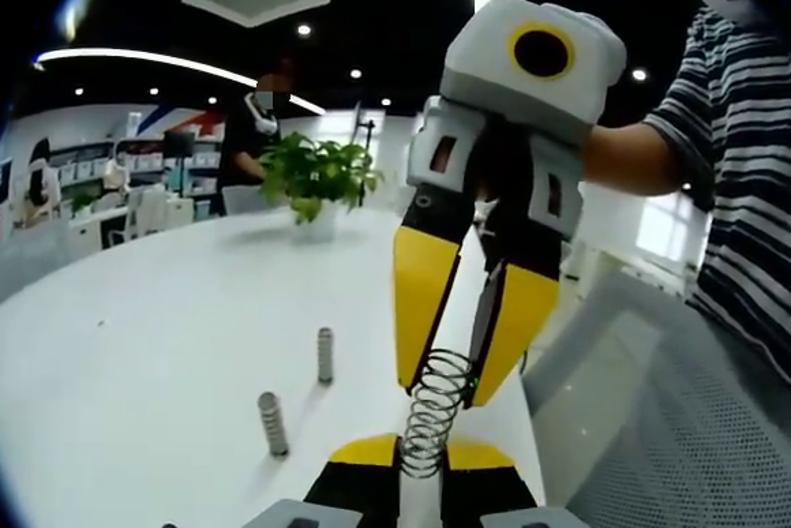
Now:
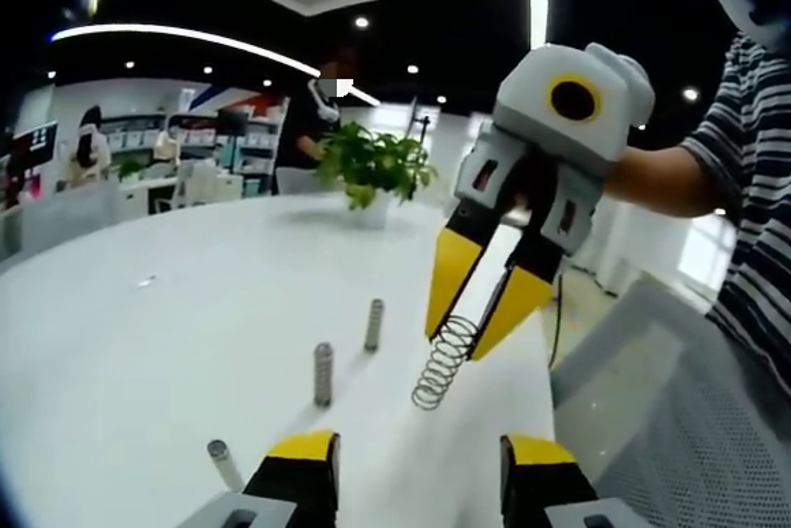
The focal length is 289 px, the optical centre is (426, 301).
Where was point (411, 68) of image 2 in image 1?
[354, 73]
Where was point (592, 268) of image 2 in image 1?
hidden
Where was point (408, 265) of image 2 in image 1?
[360, 277]
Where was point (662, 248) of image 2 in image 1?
[618, 226]
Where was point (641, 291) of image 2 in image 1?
[612, 281]
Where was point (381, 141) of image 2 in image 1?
[323, 149]
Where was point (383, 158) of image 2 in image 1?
[327, 167]
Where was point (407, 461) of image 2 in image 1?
hidden
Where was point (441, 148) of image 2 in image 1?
[387, 151]
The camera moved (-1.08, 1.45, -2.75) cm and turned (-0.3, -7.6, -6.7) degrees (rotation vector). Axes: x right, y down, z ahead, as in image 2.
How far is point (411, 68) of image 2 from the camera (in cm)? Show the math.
In image 1: (354, 73)
Lens distortion: too large to triangulate
Depth by eye ~ 343.1 cm
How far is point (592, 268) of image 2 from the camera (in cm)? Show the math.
In image 1: hidden, so can't triangulate
Depth by eye ~ 428.3 cm
